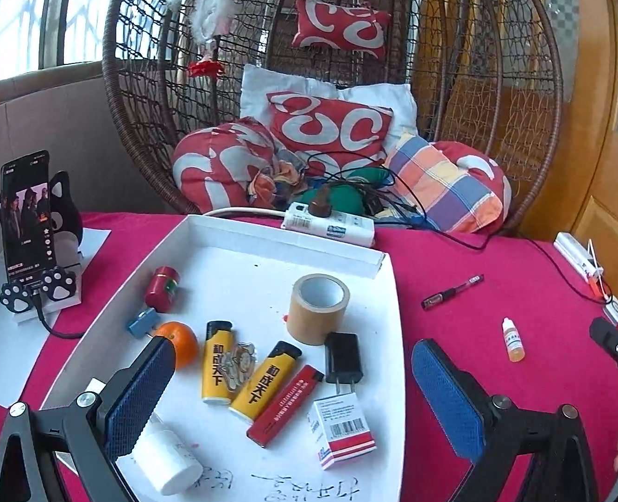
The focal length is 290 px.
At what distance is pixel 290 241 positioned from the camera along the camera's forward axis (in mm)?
338

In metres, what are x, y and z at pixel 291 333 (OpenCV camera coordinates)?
(-0.016, 0.076, 0.258)

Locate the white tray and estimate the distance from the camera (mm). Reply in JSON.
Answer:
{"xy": [391, 312], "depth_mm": 263}

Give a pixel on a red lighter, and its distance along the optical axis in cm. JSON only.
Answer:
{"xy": [286, 405], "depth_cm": 19.0}

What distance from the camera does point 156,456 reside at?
121 mm

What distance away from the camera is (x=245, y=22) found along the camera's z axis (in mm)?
651

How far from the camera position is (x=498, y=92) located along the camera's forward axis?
0.582 metres

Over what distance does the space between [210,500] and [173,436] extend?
2.14 inches

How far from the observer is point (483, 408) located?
0.205 ft

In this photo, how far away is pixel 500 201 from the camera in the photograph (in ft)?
1.429

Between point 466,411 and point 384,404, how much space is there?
16.0cm

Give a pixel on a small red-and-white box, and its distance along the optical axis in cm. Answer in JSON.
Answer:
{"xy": [343, 428], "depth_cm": 16.2}

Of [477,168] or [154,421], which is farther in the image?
[477,168]

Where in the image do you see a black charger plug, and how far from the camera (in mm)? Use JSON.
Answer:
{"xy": [343, 357], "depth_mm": 226}

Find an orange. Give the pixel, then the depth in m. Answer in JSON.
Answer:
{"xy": [181, 342], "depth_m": 0.202}

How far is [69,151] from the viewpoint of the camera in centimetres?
40.7

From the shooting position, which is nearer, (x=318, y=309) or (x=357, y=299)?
(x=318, y=309)

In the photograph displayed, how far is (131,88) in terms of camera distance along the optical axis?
0.377 m

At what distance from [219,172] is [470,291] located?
410 millimetres

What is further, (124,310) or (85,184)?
(85,184)

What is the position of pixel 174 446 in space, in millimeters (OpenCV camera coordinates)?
(-82, 122, 133)

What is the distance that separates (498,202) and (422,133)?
1.641 ft

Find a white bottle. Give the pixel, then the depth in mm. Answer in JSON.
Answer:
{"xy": [167, 461], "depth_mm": 120}
